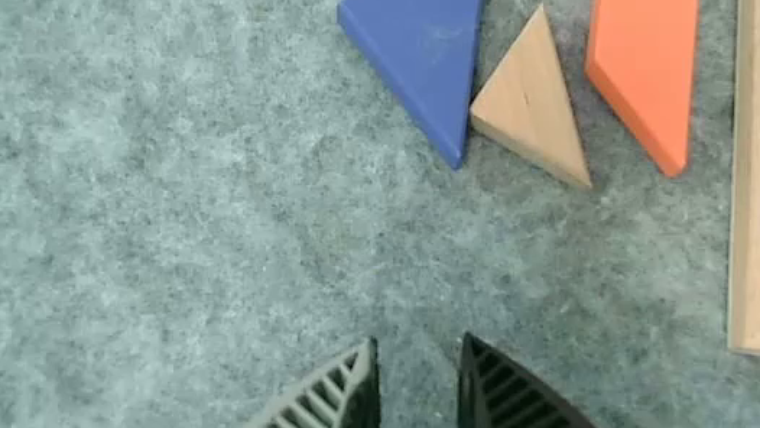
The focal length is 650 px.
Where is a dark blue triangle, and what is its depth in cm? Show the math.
Location: (424, 39)
Opposite edges: (345, 34), (476, 50)
Size in pixels = sqrt((476 - 345)^2 + (50 - 34)^2) = 132 px
Physical size: about 3.2 cm
Distance = focal length * physical size / size in pixels = 650 * 3.2 / 132 = 15.8 cm
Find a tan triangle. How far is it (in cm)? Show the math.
Location: (536, 110)
Opposite edges: (471, 121), (568, 95)
Size in pixels = sqrt((568 - 471)^2 + (121 - 95)^2) = 100 px
Physical size: about 2.4 cm
Distance = focal length * physical size / size in pixels = 650 * 2.4 / 100 = 15.6 cm
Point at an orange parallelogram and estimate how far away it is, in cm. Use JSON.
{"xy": [642, 48], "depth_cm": 15.6}
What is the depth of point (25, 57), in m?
0.163
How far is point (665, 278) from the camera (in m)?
0.156
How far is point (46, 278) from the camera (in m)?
0.152
